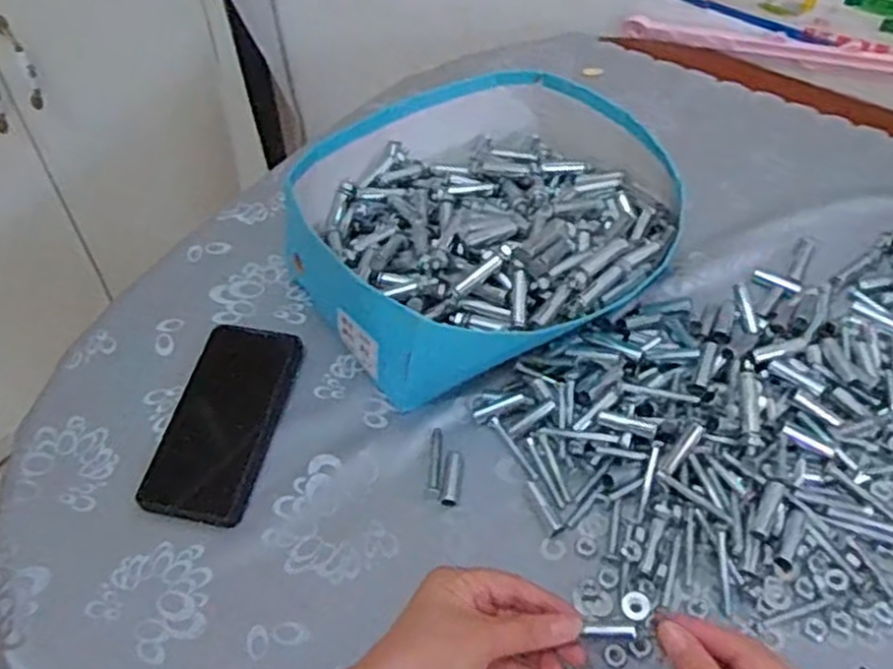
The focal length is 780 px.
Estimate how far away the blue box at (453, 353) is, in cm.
64.0
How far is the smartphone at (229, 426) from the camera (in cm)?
58.8
